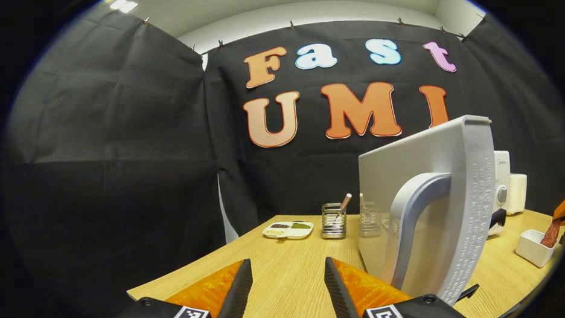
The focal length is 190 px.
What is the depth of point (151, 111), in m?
0.661
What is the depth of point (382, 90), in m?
0.762
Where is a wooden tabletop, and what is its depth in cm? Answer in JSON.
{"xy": [297, 315], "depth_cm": 20.9}
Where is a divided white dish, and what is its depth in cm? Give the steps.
Position in the image: (289, 230)
Edges: (263, 230), (312, 230)
Span in the image = 312 - 263 = 49 px
Physical span ≈ 16.6 cm
Distance = focal length · physical span / span in the image = 190 · 16.6 / 49 = 64.4 cm
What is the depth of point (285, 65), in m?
0.915
